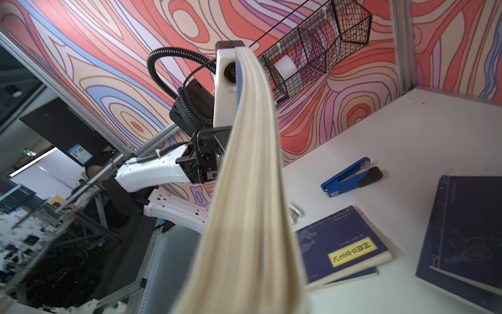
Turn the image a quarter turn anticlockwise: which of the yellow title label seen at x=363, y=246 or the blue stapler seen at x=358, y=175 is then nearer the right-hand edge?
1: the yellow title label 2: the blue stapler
1
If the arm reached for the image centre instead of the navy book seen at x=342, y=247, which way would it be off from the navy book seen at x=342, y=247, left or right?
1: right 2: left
2
